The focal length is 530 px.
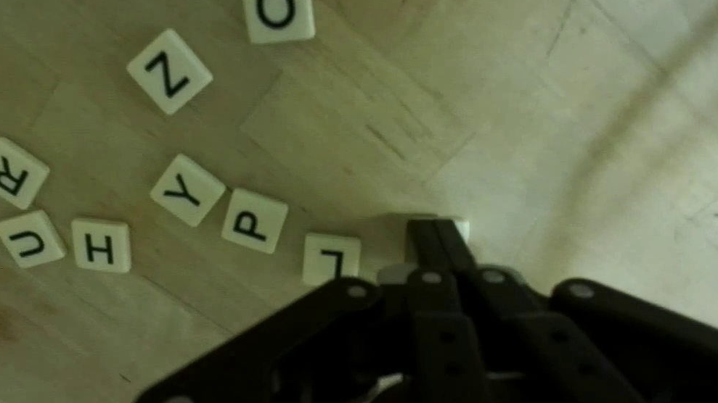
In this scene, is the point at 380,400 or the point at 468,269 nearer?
the point at 380,400

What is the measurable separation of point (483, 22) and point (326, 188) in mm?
68

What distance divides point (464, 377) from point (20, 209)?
0.543 ft

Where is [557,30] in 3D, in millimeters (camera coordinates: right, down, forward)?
(55, -47, 150)

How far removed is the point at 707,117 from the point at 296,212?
0.410ft

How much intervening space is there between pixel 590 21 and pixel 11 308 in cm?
22.1

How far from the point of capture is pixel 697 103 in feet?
0.514

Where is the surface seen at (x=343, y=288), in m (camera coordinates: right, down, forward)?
(-0.004, 0.020, 0.119)

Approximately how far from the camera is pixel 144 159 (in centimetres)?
17.0

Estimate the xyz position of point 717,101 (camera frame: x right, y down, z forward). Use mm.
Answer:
(101, -28, 156)

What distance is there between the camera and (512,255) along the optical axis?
7.04 inches

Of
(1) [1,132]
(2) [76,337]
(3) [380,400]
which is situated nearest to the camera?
(3) [380,400]

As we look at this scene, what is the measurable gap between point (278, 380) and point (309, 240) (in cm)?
8.4

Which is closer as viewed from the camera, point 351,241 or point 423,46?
point 423,46

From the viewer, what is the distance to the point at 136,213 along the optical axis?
0.178 metres

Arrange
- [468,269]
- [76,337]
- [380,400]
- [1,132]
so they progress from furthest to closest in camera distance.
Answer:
[76,337] → [1,132] → [468,269] → [380,400]

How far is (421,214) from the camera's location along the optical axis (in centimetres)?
17.4

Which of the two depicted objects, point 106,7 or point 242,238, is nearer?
point 106,7

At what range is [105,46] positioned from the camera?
0.513 ft

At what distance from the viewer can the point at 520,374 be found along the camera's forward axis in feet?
0.328

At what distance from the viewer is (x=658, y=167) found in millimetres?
165

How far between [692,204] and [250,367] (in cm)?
14.6

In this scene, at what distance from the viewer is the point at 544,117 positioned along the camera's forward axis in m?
0.160
